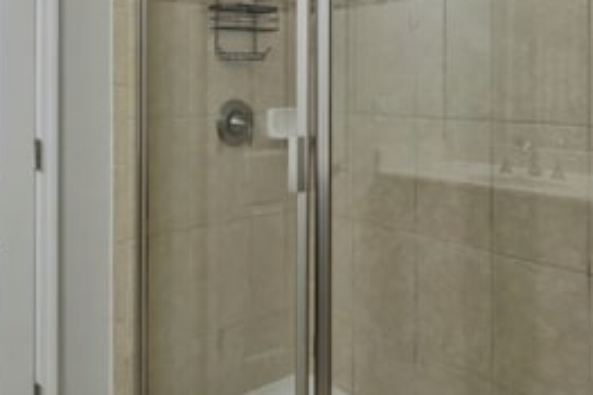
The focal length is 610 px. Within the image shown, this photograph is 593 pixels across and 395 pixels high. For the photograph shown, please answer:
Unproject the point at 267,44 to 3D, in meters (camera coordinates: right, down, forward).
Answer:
(-0.09, -0.42, 1.63)

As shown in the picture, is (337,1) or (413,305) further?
(413,305)

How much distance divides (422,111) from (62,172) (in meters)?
1.08

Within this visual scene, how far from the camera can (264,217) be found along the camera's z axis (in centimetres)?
174

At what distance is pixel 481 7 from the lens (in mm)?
1605

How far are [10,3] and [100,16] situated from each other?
304 mm

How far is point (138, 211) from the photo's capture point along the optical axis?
2.06 m

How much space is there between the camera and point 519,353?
6.03 feet

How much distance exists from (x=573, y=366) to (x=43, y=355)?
1453mm

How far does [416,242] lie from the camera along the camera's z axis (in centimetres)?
191

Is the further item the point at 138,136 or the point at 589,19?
the point at 138,136

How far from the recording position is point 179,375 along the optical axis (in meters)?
2.07

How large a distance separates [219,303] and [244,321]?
120 mm

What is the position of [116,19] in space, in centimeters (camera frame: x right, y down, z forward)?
(-60, -59, 190)

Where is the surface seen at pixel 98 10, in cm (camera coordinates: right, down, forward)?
(-64, -60, 184)

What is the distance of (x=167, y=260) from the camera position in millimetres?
2055

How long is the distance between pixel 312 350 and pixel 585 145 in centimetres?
80

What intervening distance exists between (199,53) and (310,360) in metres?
0.92

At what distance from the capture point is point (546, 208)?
1.68 m

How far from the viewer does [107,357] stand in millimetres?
2067

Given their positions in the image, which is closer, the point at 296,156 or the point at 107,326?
the point at 296,156
